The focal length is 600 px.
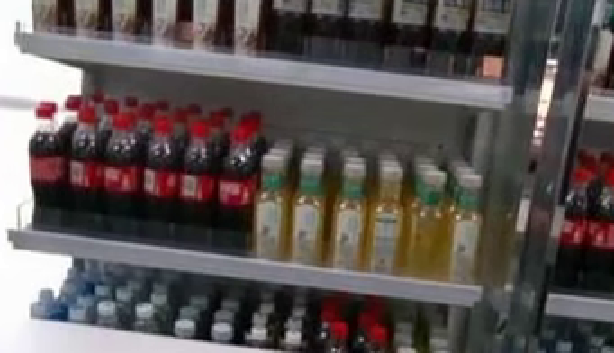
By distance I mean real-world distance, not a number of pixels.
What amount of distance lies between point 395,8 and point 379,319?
1.923 feet

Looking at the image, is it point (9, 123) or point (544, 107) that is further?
point (9, 123)

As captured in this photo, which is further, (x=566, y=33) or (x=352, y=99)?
(x=352, y=99)

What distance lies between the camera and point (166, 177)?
3.555 feet

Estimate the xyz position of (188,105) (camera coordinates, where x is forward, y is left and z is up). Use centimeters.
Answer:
(140.5, 27.3, 16.0)

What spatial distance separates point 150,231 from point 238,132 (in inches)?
9.66

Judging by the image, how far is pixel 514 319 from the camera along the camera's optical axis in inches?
37.67

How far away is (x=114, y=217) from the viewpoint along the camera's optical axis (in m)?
1.103

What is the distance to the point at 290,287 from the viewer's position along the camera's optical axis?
4.348 feet

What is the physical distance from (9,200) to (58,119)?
0.793m

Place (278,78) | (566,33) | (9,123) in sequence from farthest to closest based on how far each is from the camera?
(9,123)
(278,78)
(566,33)

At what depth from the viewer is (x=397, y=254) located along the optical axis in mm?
1083

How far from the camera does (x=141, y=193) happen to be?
110.1 cm

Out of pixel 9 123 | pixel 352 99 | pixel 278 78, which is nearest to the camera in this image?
pixel 278 78

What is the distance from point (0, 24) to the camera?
67.96 inches

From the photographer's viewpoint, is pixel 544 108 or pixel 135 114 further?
pixel 135 114

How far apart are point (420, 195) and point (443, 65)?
232 millimetres

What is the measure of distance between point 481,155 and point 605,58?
35.5 cm

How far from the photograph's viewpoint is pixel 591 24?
900 mm

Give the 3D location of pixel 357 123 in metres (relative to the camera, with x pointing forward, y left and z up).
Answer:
(1.392, -0.117, 0.119)

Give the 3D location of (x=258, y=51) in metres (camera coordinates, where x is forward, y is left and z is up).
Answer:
(1.091, 0.086, 0.219)

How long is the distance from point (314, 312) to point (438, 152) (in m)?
0.461

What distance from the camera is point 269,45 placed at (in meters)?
1.101
